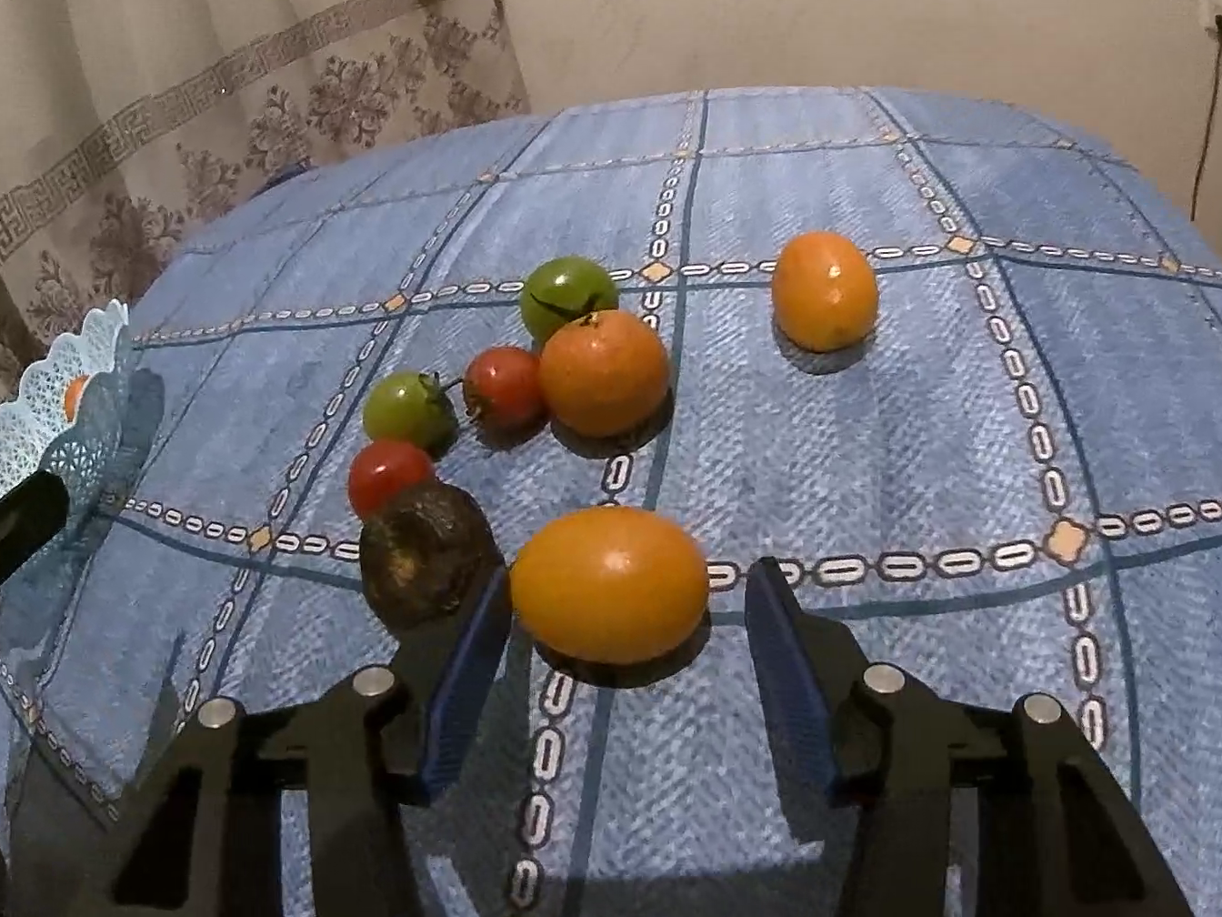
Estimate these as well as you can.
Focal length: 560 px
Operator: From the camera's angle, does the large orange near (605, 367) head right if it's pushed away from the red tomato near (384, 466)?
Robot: Yes
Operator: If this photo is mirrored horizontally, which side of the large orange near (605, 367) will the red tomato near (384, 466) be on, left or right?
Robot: Right
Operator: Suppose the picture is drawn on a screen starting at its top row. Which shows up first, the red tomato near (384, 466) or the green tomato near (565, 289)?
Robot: The green tomato
